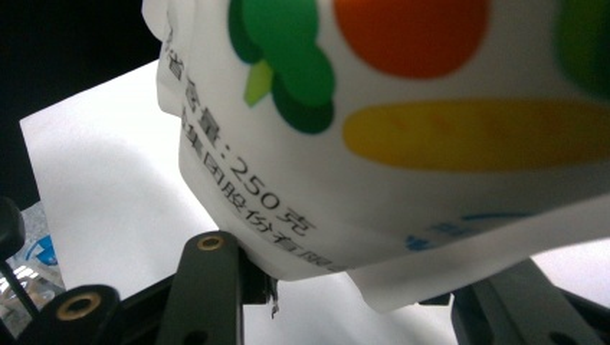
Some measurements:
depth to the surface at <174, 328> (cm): 5.3
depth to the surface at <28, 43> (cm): 72.5
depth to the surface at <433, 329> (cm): 11.5
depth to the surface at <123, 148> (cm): 23.5
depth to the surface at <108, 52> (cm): 82.4
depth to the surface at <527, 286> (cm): 5.8
